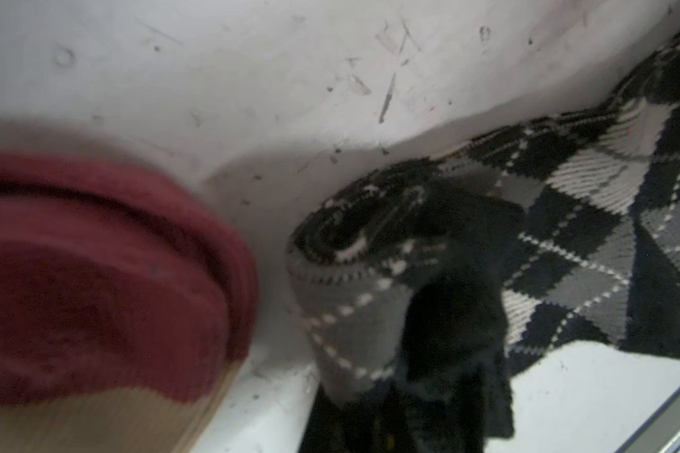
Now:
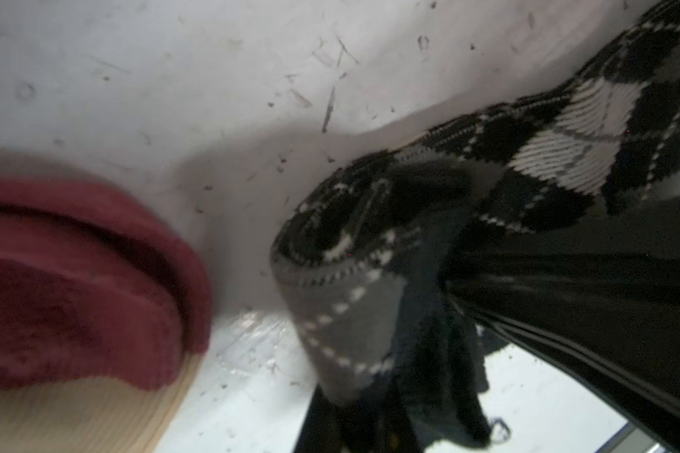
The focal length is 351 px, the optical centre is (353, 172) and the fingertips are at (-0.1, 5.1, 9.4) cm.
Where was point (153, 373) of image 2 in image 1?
[194, 383]
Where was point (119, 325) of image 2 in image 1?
[159, 328]
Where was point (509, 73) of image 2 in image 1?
[561, 71]
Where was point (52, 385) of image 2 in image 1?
[77, 397]
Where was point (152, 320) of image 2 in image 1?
[204, 323]
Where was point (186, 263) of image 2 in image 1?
[239, 259]
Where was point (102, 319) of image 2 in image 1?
[141, 321]
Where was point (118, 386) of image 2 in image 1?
[149, 398]
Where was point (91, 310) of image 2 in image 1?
[128, 311]
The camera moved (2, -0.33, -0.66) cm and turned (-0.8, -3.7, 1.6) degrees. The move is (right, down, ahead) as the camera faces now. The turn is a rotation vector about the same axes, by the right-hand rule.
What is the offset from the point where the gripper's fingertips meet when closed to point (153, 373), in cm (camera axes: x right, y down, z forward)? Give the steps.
In image 1: (194, 383)
Lens distortion: small
Without the rotation = (194, 383) rotated by (0.8, 3.7, -1.6) degrees = (227, 375)
Disparity in x = 227 - 153 = 74 px
Pixels from centre = 227 - 353 = -126 px
Depth = (focal length * move right - pixels from centre * move ahead) / disparity = (351 * 2 - (-126) * (-0.66)) / 74 = (702 - 83.16) / 74 = 618.84 / 74 = 8.4 cm
Right of the camera ~ -4.8 cm
Down from the camera ~ 4.5 cm
Offset = (right, down, depth) - fingertips = (-4.8, 4.5, 8.4) - (-0.1, 5.1, 9.4) = (-4.7, -0.6, -1.0) cm
Between the fingers? maybe
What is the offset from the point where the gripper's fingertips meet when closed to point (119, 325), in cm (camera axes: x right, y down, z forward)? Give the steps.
In image 1: (159, 328)
Lens distortion: small
Without the rotation = (159, 328) rotated by (0.8, 3.7, -1.6) degrees = (193, 322)
Disparity in x = 193 - 119 = 74 px
Pixels from centre = 193 - 353 = -160 px
Depth = (focal length * move right - pixels from centre * move ahead) / disparity = (351 * 2 - (-160) * (-0.66)) / 74 = (702 - 105.6) / 74 = 596.4 / 74 = 8.1 cm
Right of the camera ~ -5.4 cm
Down from the camera ~ 3.3 cm
Offset = (right, down, depth) - fingertips = (-5.4, 3.3, 8.1) - (-0.1, 5.1, 9.4) = (-5.3, -1.8, -1.3) cm
Between the fingers? no
